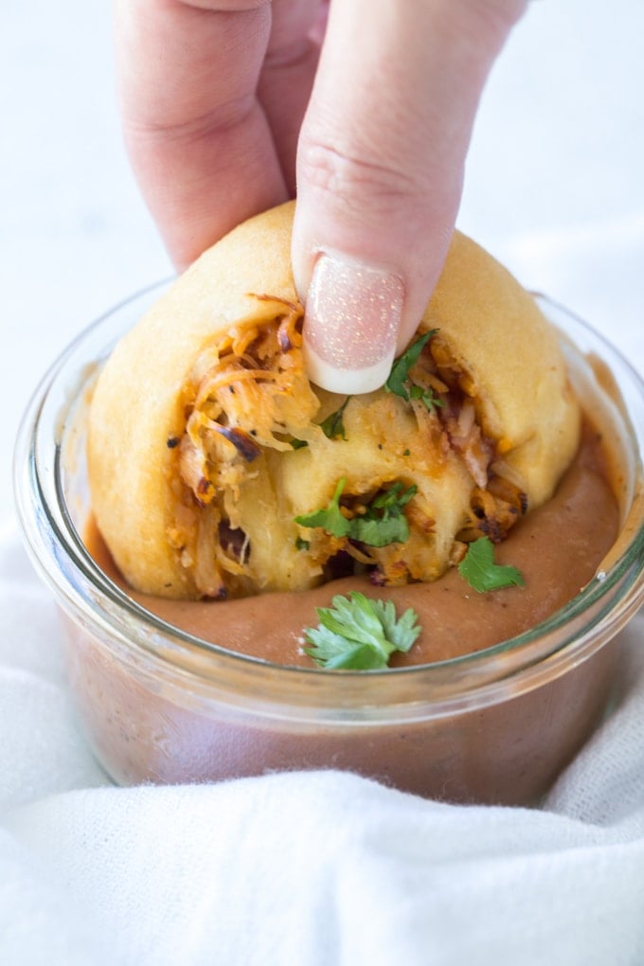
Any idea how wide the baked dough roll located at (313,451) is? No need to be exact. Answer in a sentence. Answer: My estimate is 6 cm.
